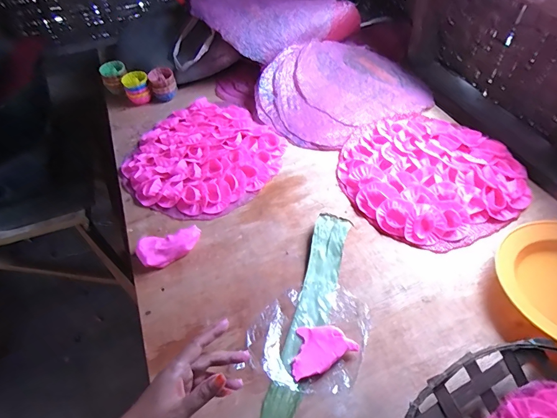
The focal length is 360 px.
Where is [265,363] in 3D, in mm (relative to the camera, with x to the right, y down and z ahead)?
(-19, 213, 493)

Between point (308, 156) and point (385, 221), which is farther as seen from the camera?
point (308, 156)

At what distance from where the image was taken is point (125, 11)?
1.331m

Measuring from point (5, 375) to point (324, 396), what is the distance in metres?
1.475

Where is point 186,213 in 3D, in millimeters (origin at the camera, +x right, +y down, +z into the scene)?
(-177, 8, 678)

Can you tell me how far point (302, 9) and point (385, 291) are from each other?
74.6cm

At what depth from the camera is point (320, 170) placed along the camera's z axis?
29.38 inches

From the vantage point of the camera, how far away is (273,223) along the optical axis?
660mm

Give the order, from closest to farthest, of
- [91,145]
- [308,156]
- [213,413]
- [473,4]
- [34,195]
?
[213,413]
[308,156]
[473,4]
[34,195]
[91,145]

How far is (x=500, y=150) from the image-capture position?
71.8 cm

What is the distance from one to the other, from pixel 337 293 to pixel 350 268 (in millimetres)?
51

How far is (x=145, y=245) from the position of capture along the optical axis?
0.598 m

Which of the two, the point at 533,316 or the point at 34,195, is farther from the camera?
the point at 34,195

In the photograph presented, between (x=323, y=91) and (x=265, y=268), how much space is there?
50.6cm

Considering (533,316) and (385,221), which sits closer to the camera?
(533,316)

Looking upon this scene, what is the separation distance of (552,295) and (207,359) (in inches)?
19.91

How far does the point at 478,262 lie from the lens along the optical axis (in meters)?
0.596

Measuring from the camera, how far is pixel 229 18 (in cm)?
86.4

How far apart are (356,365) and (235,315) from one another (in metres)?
0.189

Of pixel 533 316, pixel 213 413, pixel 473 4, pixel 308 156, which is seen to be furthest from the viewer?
pixel 473 4

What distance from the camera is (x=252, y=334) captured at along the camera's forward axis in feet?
1.736

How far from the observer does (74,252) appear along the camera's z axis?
5.668 ft

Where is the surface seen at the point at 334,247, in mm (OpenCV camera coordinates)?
(95, 66, 614)
